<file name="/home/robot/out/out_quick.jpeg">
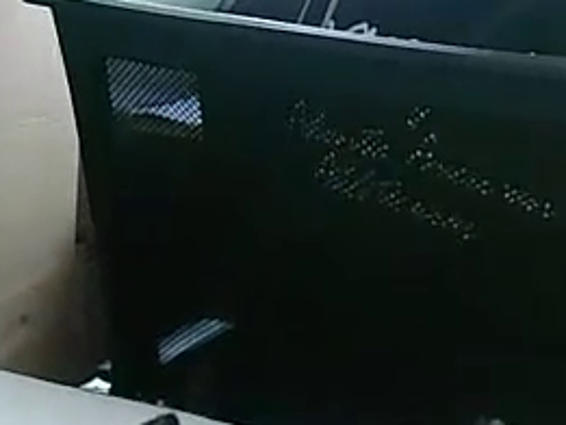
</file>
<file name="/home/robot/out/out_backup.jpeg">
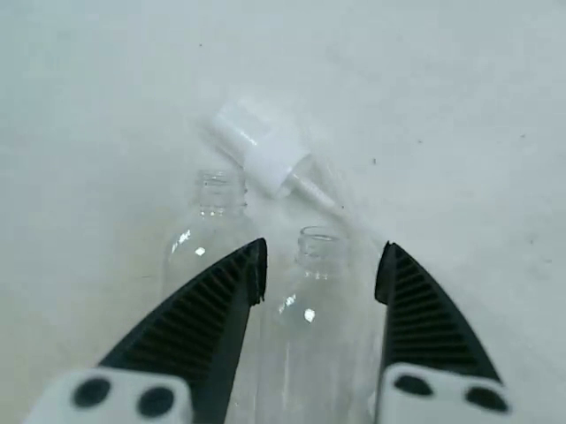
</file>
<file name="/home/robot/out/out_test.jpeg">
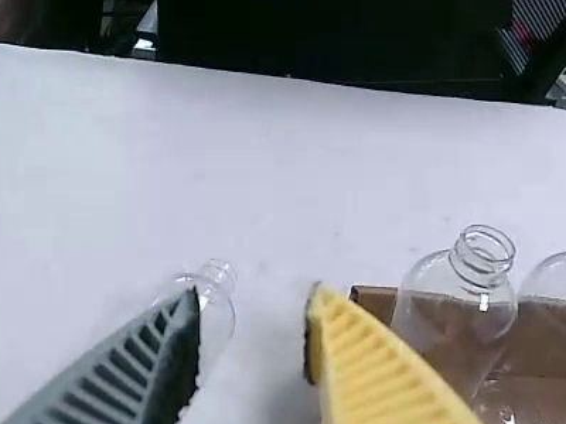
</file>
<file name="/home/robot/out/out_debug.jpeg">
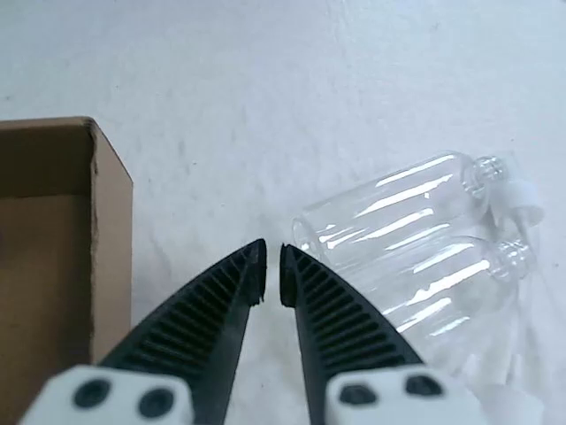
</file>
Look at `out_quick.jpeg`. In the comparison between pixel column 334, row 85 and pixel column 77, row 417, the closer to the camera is pixel column 77, row 417.
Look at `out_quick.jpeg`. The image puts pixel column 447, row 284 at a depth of 0.627 m.
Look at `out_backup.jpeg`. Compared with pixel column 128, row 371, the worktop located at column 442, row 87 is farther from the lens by 0.064 m.
